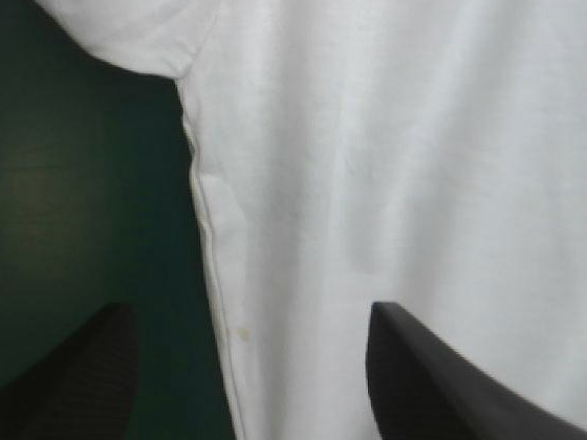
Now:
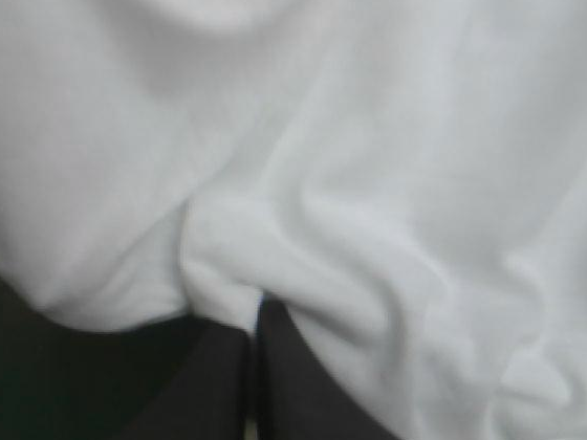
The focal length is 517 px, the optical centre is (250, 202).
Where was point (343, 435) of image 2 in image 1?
on the gripper
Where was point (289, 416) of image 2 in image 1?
on the gripper
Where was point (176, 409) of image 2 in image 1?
on the gripper
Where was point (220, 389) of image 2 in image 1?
on the gripper
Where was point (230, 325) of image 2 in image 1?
on the gripper
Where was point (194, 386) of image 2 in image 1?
on the gripper
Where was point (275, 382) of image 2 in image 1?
on the gripper
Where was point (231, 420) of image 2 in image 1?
on the gripper
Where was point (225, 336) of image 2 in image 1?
on the gripper
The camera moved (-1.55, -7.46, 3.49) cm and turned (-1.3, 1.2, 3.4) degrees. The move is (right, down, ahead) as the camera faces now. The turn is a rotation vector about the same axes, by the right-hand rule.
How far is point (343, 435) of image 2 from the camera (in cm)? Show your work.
In image 1: it moves with the camera, so can't triangulate
Depth by eye ≈ 6.8 cm
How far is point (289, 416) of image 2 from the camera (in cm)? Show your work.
In image 1: it moves with the camera, so can't triangulate
Depth by eye ≈ 7.3 cm
